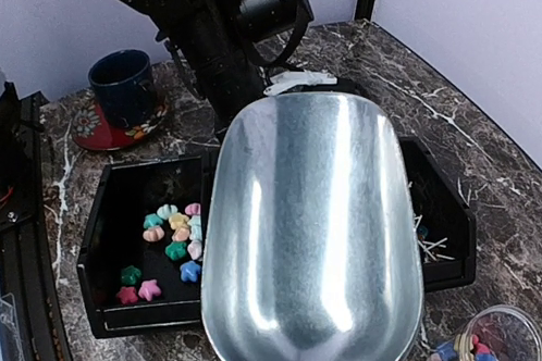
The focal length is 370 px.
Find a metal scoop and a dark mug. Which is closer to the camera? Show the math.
Metal scoop: pixel (311, 278), depth ~ 11.2 cm
Dark mug: pixel (133, 84), depth ~ 42.5 cm
Depths: 11.2 < 42.5
Closer to the camera: metal scoop
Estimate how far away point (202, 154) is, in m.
0.380
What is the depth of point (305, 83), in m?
0.341
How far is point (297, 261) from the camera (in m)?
0.113
